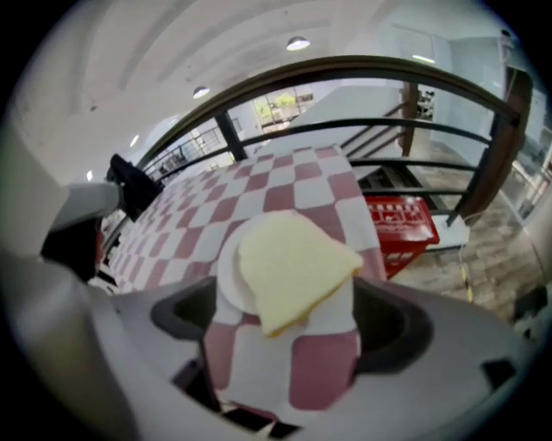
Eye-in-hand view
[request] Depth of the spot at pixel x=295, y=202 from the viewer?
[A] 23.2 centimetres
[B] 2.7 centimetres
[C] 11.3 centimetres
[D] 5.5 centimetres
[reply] [A] 23.2 centimetres
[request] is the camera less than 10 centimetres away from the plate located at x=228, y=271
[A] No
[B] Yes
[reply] [A] No
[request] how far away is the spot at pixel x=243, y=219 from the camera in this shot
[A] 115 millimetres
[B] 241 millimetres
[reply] [B] 241 millimetres
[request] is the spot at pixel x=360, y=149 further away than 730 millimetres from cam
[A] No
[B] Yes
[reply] [B] Yes
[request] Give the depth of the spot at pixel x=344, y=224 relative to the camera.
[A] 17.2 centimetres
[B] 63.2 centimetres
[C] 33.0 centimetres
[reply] [A] 17.2 centimetres
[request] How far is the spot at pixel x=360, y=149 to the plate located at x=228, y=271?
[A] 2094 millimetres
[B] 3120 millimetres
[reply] [A] 2094 millimetres
